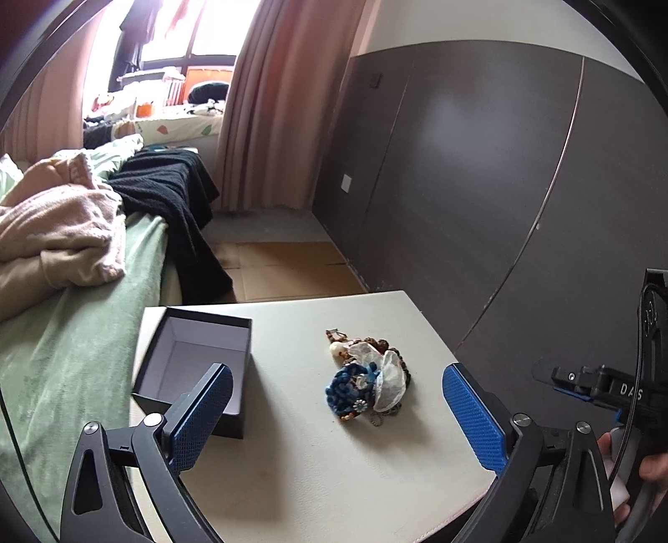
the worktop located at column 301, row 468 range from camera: 20.3 centimeters
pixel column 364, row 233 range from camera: 121.4 centimeters
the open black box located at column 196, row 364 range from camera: 25.9 centimeters
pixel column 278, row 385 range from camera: 27.4 centimeters
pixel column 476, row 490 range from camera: 19.4 centimeters
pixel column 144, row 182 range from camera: 51.1 centimeters
